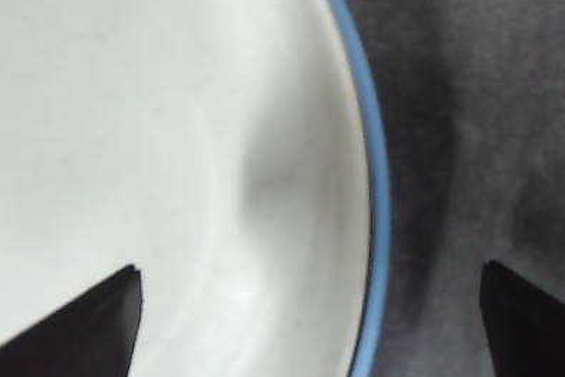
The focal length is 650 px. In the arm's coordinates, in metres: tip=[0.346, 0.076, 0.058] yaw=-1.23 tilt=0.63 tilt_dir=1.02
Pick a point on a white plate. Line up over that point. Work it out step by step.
White plate: at (53, 72)
Spot straight below the gripper: (342, 276)
Offset right in the picture ≈ -0.086 m
Offset up in the picture ≈ 0.050 m
Picture right, in the arm's axes = (cos(yaw), sin(yaw)) = (cos(-1.23), sin(-1.23)) = (0.334, -0.942)
Picture up, in the arm's axes = (-sin(yaw), cos(yaw)) = (0.942, 0.334)
Move = offset right × picture right + offset up × picture up = -0.086 × (0.334, -0.942) + 0.050 × (0.942, 0.334) = (0.018, 0.098) m
Target = tip + move = (0.346, 0.076) + (0.018, 0.098) = (0.364, 0.174) m
Distance to move = √(0.018² + 0.098²) = 0.100 m
Already lined up (within 0.02 m)? 0.100 ≥ 0.02, so no
